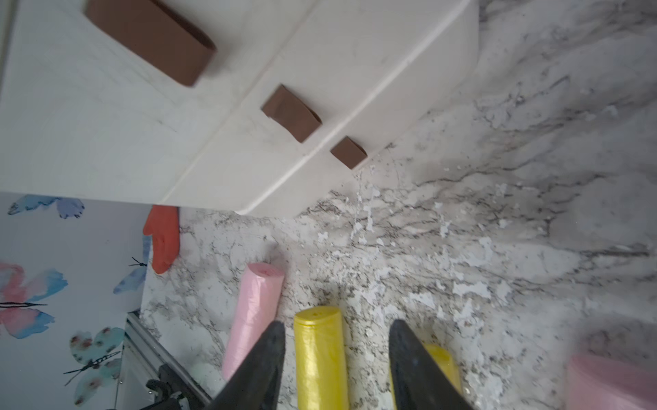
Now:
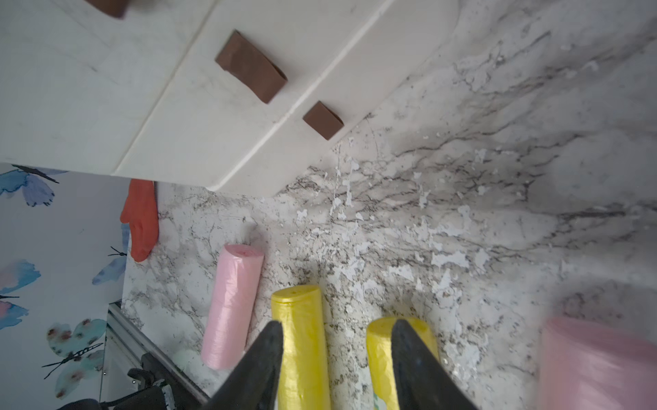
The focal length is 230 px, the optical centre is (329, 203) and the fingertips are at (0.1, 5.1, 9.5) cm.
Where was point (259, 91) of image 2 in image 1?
[296, 132]
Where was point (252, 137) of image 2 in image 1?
[282, 168]
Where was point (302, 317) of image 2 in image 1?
[324, 340]
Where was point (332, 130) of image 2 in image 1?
[356, 161]
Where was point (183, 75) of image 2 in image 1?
[232, 122]
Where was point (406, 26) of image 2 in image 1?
[431, 70]
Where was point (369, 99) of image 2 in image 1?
[391, 132]
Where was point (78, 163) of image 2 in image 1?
[131, 196]
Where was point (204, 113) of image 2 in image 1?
[244, 151]
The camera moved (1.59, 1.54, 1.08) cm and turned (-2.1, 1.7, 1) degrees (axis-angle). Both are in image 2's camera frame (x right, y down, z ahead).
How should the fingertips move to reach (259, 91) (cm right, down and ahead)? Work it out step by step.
In image 1: (296, 132)
Lens distortion: small, but non-square pixels can throw off triangulation
Depth by eye ≈ 14.6 cm
Right of the camera ≈ -4.5 cm
Down from the camera ≈ -6.7 cm
From the fingertips = (right, down, depth) - fingertips = (-4.5, -6.7, 14.6) - (0.1, 5.1, 9.5) = (-4.6, -11.8, 5.1) cm
Between the fingers? no
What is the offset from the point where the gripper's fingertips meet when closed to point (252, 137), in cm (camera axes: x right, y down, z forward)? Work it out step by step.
In image 1: (282, 168)
Lens distortion: small, but non-square pixels can throw off triangulation
Depth by eye ≈ 18.9 cm
Right of the camera ≈ -6.4 cm
Down from the camera ≈ -5.1 cm
From the fingertips = (right, down, depth) - fingertips = (-6.4, -5.1, 18.9) - (0.1, 5.1, 9.5) = (-6.5, -10.2, 9.4) cm
Between the fingers? no
